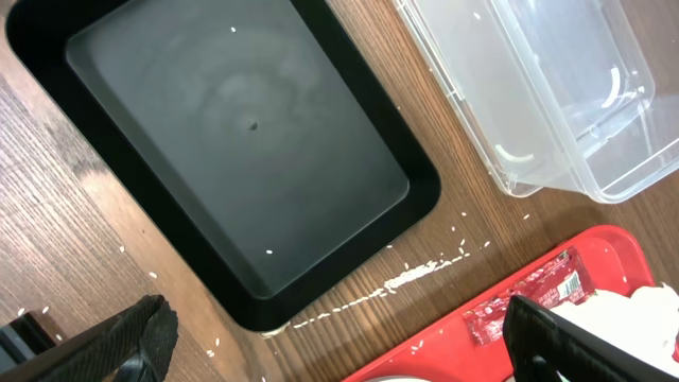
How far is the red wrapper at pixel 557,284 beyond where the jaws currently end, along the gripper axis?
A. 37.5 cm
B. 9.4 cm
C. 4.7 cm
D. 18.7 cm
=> D
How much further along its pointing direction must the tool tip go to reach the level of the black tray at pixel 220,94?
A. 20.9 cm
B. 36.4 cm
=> A
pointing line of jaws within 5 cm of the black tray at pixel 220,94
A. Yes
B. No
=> B
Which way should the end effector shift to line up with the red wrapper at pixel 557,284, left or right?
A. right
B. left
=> A
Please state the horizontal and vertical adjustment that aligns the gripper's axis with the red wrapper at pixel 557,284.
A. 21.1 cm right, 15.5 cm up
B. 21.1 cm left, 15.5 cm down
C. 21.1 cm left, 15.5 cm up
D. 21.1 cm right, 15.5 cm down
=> D
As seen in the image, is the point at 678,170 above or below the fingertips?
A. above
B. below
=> A
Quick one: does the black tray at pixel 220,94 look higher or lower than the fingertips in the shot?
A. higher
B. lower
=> A
